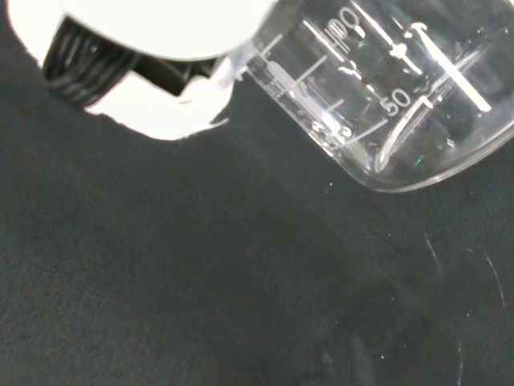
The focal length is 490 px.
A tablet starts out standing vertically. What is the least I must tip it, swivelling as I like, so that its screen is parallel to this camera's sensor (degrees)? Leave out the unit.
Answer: 78
